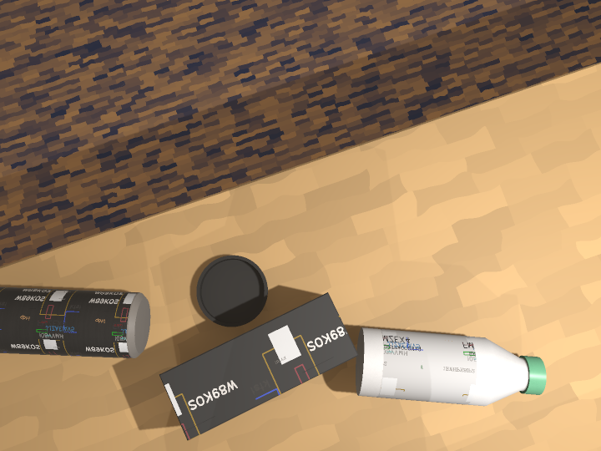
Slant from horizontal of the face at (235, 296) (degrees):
0
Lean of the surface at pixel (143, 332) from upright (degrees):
0
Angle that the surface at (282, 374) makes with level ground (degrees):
0
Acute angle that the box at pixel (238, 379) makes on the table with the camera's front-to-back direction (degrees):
62
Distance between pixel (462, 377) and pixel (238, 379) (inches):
6.7
